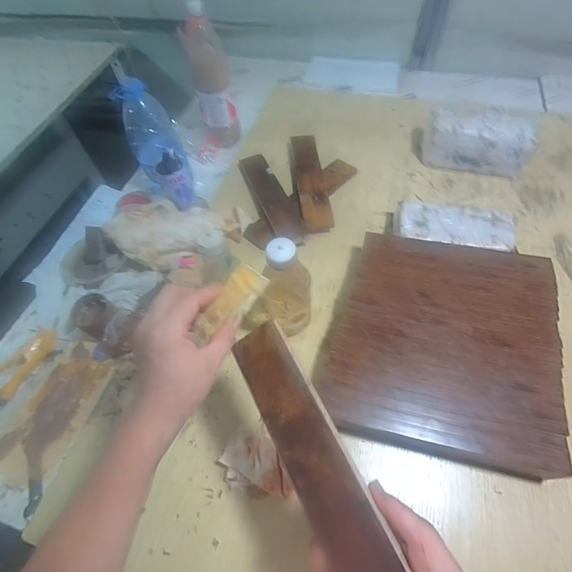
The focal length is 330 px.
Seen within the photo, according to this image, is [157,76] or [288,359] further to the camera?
[157,76]

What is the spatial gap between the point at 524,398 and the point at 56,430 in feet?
2.263

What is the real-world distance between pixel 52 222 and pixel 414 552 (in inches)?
67.68

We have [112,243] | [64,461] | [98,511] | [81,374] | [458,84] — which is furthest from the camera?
[458,84]

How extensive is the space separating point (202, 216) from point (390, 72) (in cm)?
85.5

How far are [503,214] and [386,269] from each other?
0.268m

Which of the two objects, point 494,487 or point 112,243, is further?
point 112,243

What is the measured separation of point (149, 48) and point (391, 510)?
155.6cm

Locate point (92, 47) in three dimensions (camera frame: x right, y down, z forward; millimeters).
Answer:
(-689, -848, 1170)

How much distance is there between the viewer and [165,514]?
44.2 centimetres

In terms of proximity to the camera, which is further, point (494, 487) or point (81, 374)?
point (81, 374)

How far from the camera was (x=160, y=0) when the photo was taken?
1.103 meters

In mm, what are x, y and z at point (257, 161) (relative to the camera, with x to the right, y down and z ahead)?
(-68, -297, 788)

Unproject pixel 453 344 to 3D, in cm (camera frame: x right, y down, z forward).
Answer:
(24.9, 8.8, 48.9)

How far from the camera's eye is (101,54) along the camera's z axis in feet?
3.879

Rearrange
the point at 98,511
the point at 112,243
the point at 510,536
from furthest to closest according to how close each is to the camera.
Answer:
the point at 112,243 > the point at 510,536 > the point at 98,511

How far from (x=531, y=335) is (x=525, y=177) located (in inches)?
18.30

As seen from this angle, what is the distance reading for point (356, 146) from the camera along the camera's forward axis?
2.763ft

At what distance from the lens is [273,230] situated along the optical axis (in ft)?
2.248

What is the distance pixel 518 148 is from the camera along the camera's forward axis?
0.694m

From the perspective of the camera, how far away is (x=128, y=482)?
0.878ft

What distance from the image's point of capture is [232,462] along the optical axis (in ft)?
1.496

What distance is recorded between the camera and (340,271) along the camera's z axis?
2.103ft
